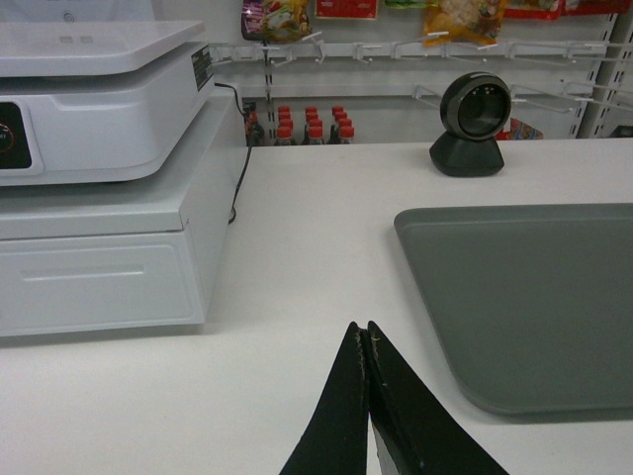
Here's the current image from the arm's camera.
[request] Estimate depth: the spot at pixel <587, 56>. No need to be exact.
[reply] About 42 inches from the camera.
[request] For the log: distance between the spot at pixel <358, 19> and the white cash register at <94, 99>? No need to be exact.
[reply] I'd say 36 inches.
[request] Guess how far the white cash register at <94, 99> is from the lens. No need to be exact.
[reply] 9 inches, roughly.
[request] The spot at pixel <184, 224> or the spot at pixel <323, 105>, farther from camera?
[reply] The spot at pixel <323, 105> is further.
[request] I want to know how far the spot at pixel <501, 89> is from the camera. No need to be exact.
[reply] About 21 inches from the camera.
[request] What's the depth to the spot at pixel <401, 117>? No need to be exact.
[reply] Roughly 44 inches.
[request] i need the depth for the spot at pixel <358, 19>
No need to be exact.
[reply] Approximately 39 inches.
